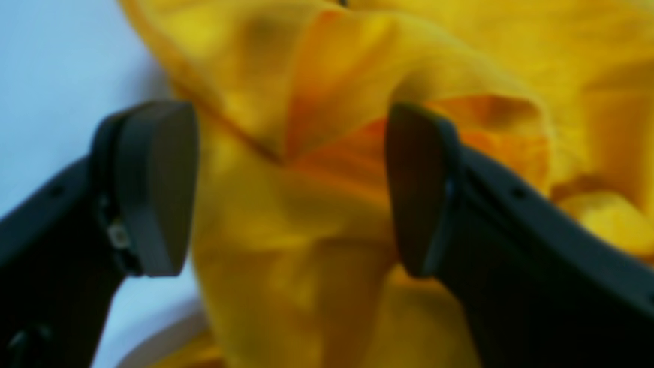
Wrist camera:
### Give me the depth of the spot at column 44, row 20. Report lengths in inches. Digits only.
5.9

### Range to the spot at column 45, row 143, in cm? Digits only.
15.2

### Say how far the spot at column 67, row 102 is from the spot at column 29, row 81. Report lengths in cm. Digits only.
1.6

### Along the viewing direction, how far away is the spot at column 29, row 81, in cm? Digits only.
15.0

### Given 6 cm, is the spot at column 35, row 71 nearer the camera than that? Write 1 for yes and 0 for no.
0

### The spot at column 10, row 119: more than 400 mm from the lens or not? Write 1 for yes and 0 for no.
0

